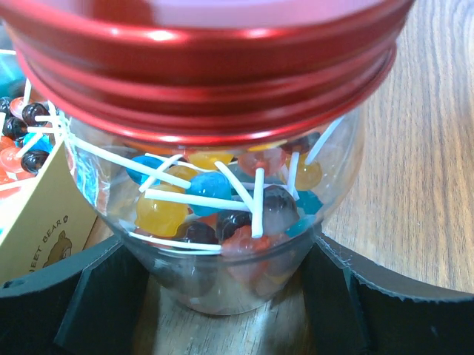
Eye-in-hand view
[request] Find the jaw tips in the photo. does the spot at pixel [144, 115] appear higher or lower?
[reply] higher
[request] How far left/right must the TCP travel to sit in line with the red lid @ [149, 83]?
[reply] 0.006 meters left
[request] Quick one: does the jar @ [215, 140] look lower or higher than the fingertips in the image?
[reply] higher
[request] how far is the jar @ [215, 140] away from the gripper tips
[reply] about 0.101 meters
